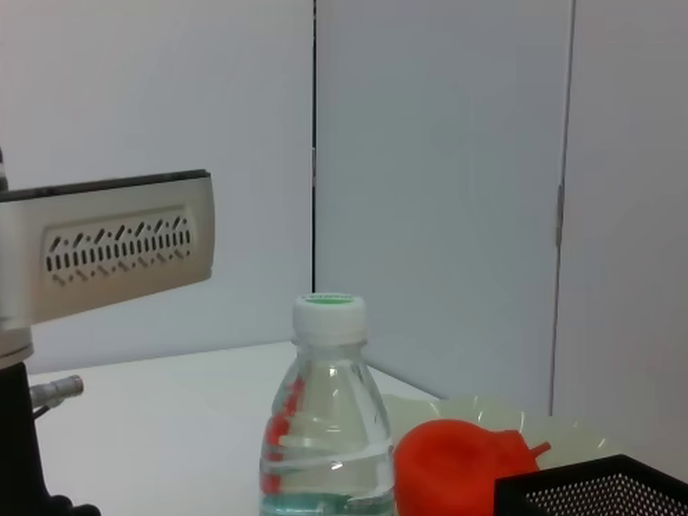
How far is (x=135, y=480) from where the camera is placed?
1.984 ft

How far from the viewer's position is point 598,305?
61.6 cm

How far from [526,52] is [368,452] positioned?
410mm

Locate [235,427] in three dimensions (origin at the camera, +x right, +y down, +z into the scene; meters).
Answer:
(-0.092, 0.144, 0.712)

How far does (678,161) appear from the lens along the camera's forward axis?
21.47 inches

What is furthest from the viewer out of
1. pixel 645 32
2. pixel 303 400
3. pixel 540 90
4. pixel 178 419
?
pixel 178 419

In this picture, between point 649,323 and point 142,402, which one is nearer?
point 649,323

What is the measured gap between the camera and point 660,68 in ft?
1.809

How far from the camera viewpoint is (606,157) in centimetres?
59.7

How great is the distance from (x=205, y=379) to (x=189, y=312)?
11.4 cm

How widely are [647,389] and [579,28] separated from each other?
0.261 m

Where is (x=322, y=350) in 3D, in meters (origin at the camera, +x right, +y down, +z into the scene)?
(-0.009, 0.039, 0.354)

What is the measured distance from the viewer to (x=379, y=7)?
836mm

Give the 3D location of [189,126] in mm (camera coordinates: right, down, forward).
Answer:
(-166, -140, 903)

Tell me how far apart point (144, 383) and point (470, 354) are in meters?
0.321

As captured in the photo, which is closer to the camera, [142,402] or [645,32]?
[645,32]

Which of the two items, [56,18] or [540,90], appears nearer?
[540,90]

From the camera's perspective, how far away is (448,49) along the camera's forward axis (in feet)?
2.446

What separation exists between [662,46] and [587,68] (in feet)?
0.215

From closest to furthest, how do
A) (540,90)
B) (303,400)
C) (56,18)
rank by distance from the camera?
(303,400), (540,90), (56,18)

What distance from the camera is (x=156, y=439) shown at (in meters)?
0.686

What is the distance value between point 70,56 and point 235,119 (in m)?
0.181

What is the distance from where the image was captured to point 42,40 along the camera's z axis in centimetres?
82.1
